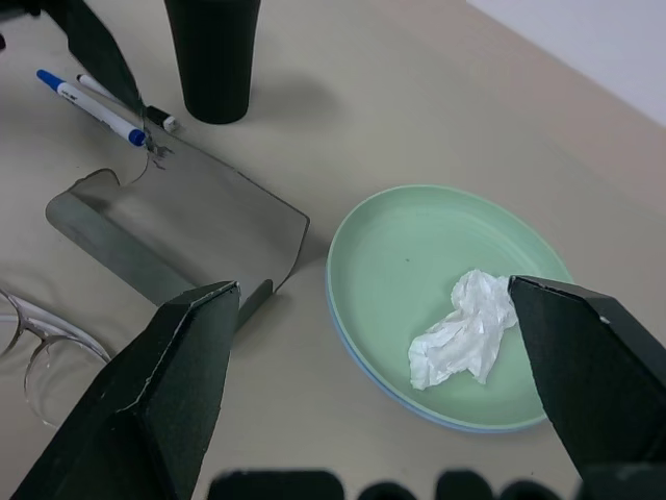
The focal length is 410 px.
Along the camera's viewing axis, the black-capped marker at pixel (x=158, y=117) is 354 mm out.
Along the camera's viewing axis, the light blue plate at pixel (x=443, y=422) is 237 mm out.
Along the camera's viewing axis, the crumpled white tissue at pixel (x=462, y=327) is 285 mm out.
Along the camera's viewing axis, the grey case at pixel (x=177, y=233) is 298 mm out.
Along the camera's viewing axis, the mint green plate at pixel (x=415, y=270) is 314 mm out.
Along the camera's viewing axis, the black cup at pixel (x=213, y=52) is 313 mm out.
